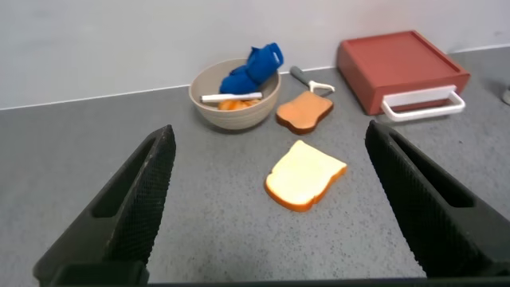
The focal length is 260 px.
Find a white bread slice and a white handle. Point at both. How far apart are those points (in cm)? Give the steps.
White bread slice: at (307, 170), depth ~ 47.3 cm
White handle: at (427, 112), depth ~ 50.4 cm
Offset across the image ~ 26.9 cm
Depth offset = 50.4 - 47.3 = 3.1 cm
Total distance = sqrt(offset across the image**2 + depth offset**2) = sqrt(26.9**2 + 3.1**2) = 27.1 cm
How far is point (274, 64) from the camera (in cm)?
54.2
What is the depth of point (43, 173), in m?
0.573
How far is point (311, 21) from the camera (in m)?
0.638
